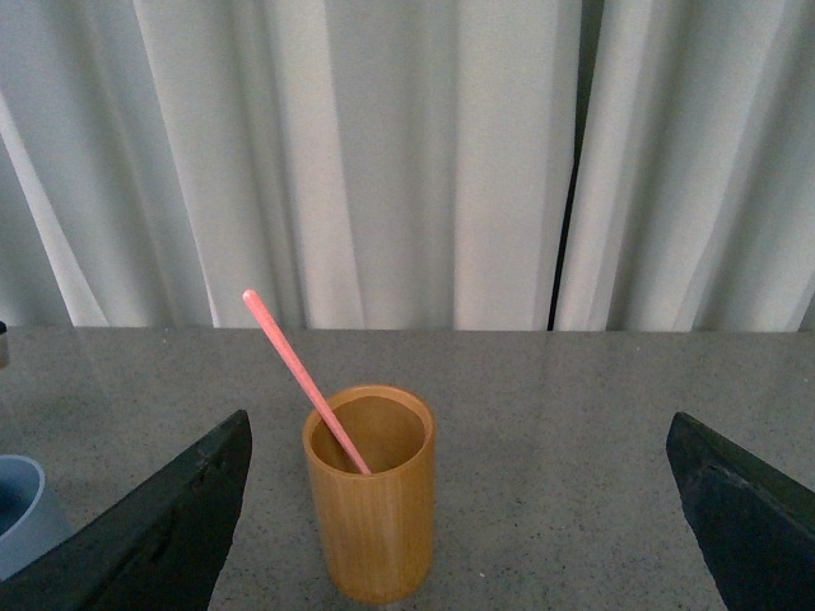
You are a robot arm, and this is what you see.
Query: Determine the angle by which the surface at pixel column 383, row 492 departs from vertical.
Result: 1°
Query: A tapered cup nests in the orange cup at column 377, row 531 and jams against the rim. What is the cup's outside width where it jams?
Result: 7 centimeters
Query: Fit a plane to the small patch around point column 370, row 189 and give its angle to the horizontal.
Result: 87°
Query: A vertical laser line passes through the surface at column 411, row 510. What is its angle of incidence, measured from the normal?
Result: 90°
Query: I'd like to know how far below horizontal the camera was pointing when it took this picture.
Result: 29°
